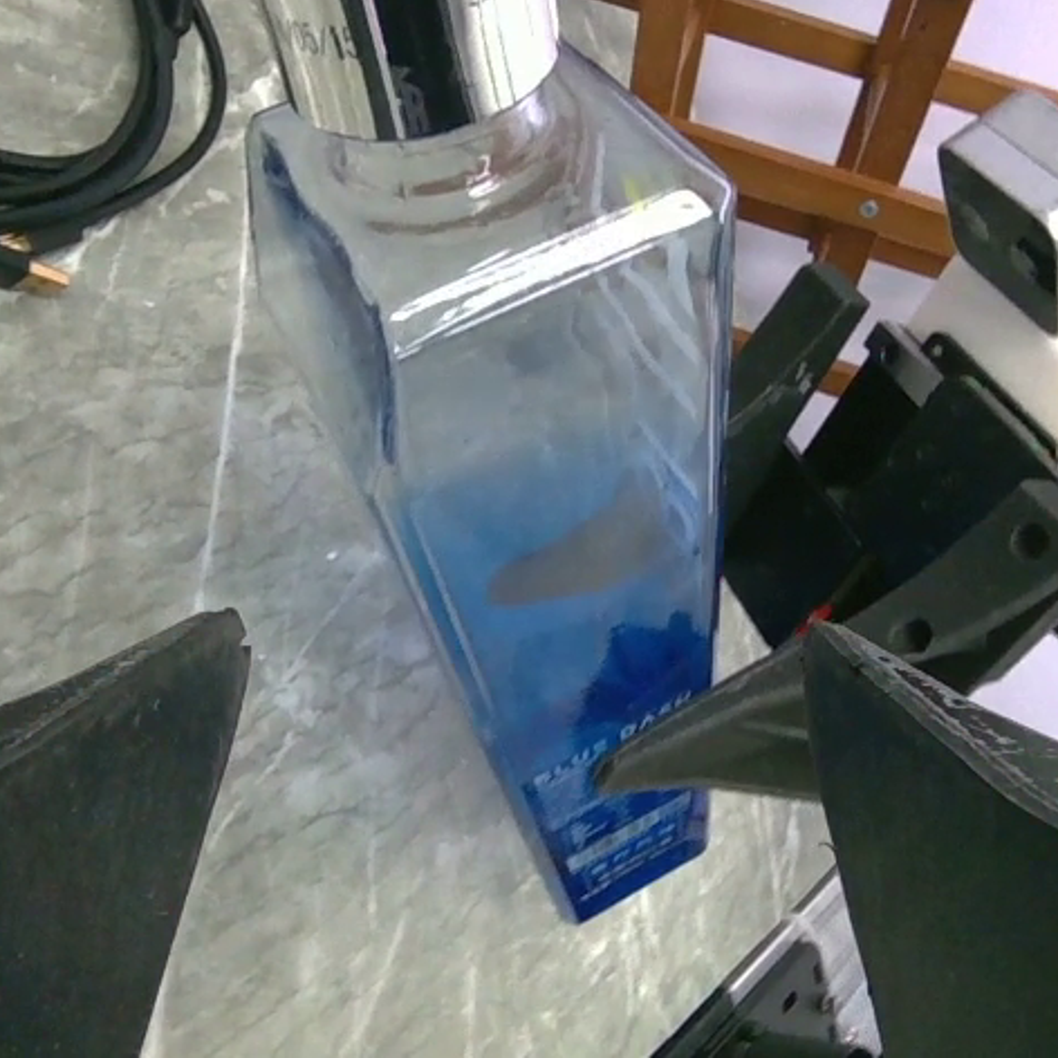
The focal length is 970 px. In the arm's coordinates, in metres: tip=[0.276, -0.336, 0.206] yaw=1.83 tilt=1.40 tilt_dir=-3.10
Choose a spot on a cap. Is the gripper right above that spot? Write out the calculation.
Cap: at (413, 59)
Going straight down, the gripper lands at: (3, 763)
Gap right in the picture: about -0.058 m (measured parallel to the ground, though from here the point appears right of the landing spot)
Gap up in the picture: about 0.046 m
Picture right, in the arm's axes = (cos(yaw), sin(yaw)) = (cos(1.83), sin(1.83)) = (-0.256, 0.967)
Picture up, in the arm's axes = (-sin(yaw), cos(yaw)) = (-0.967, -0.256)
Move = gap right * picture right + gap up * picture up = -0.058 * (-0.256, 0.967) + 0.046 * (-0.967, -0.256) = (-0.030, -0.068) m
Goal = tip + move = (0.276, -0.336) + (-0.030, -0.068) = (0.246, -0.404) m
Distance to move = sqrt((-0.030)^2 + (-0.068)^2) = 0.074 m
Lined up (within 0.02 m)? 0.074 >= 0.02, so no
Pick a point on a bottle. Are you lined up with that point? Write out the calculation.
Bottle: at (494, 218)
Going straight down, the gripper lands at: (3, 763)
Gap right in the picture: about -0.038 m (measured parallel to the ground, though from here the point appears right of the landing spot)
Gap up in the picture: about 0.040 m
Picture right, in the arm's axes = (cos(yaw), sin(yaw)) = (cos(1.83), sin(1.83)) = (-0.256, 0.967)
Picture up, in the arm's axes = (-sin(yaw), cos(yaw)) = (-0.967, -0.256)
Move = gap right * picture right + gap up * picture up = -0.038 * (-0.256, 0.967) + 0.040 * (-0.967, -0.256) = (-0.029, -0.047) m
Goal = tip + move = (0.276, -0.336) + (-0.029, -0.047) = (0.247, -0.383) m
Distance to move = sqrt((-0.029)^2 + (-0.047)^2) = 0.055 m
Lined up (within 0.02 m)? 0.055 >= 0.02, so no
